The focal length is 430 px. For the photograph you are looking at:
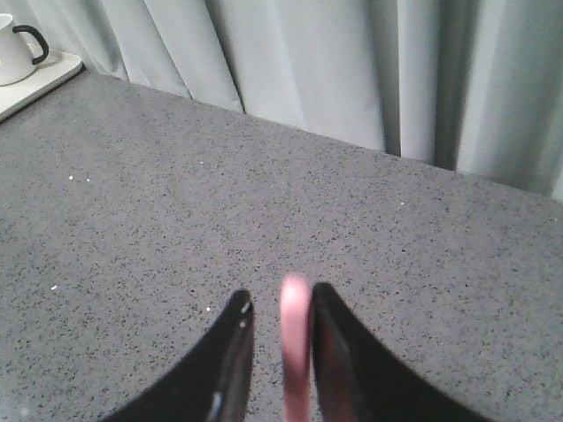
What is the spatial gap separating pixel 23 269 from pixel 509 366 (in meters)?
0.435

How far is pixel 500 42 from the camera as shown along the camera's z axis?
338 millimetres

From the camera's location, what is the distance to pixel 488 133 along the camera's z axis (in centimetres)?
40.4

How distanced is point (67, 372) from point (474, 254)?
34.1cm

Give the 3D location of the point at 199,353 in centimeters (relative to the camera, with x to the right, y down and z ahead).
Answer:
(-1.5, 2.6, 8.1)

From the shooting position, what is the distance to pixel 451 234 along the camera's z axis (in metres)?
0.383

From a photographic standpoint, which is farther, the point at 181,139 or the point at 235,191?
the point at 181,139

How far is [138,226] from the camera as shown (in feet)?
1.482

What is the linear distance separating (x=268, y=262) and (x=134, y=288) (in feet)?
0.404

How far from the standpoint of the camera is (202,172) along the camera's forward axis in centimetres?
49.7

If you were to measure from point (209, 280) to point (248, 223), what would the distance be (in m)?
0.071

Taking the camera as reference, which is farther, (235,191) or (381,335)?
(235,191)

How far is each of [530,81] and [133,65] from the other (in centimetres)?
52.0

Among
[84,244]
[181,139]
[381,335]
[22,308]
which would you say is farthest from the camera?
[181,139]

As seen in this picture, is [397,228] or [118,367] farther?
[397,228]

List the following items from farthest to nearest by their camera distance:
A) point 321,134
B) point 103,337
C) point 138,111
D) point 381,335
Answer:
point 138,111, point 321,134, point 103,337, point 381,335

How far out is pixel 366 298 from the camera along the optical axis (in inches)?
13.90

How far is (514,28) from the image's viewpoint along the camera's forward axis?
1.083 ft

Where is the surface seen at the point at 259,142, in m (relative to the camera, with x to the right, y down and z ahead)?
(-0.026, -0.081, 0.516)

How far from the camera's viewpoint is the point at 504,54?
0.345 meters

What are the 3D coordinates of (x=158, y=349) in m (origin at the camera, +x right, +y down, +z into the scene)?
(-0.098, 0.110, 0.351)

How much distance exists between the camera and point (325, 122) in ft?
1.601

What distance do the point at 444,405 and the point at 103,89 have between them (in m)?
0.711
